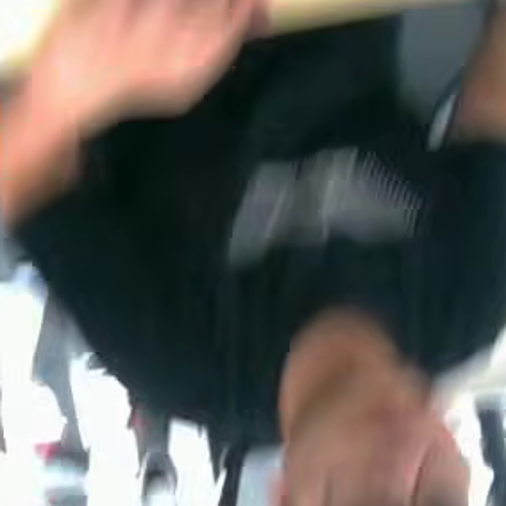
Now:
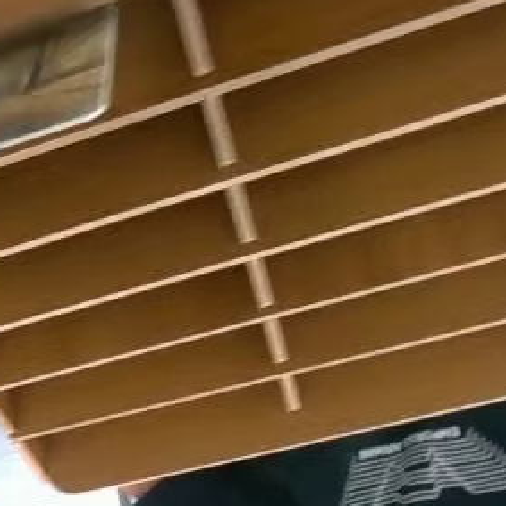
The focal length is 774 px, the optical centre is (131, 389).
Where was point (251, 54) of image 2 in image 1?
out of view
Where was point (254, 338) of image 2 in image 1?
out of view
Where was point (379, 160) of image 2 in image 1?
out of view
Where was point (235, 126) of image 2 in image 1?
out of view
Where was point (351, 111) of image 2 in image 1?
out of view
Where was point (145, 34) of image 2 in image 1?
out of view
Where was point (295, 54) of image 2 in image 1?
out of view
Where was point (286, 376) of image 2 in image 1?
out of view
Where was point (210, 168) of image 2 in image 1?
out of view
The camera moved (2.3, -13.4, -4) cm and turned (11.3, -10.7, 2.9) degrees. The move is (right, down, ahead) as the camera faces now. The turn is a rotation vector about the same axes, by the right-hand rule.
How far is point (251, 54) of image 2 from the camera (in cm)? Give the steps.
In image 1: out of view, so can't triangulate
Depth by eye ≈ 17.6 cm
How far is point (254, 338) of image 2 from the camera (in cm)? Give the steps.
In image 1: out of view, so can't triangulate
Depth by eye ≈ 25.3 cm
